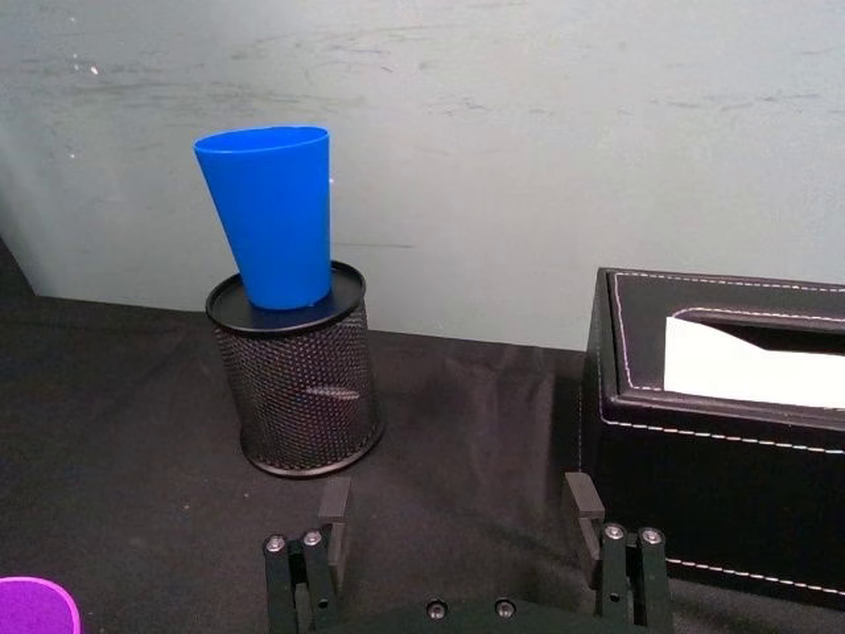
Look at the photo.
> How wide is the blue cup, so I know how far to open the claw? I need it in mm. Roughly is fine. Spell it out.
Fifty millimetres.
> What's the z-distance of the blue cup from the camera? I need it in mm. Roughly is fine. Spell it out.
Two hundred twenty-four millimetres.
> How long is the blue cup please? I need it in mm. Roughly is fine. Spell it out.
Ninety-four millimetres.
